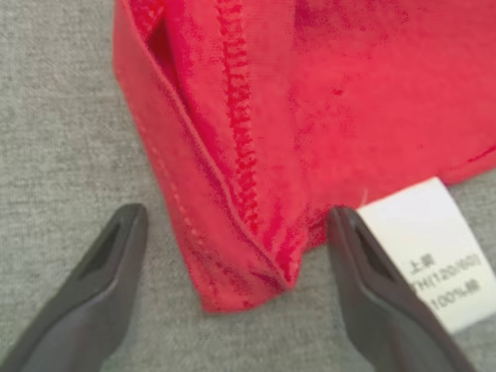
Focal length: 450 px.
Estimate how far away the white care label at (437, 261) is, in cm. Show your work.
Physical size ~ 3.2 cm
Opposite edges: (398, 193), (474, 323)
Size in pixels = sqrt((474 - 398)**2 + (323 - 193)**2) = 151 px
Depth = focal length * physical size / size in pixels = 450 * 3.2 / 151 = 9.5 cm
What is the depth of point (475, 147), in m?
0.113
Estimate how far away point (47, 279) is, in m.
0.092
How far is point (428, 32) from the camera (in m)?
0.118
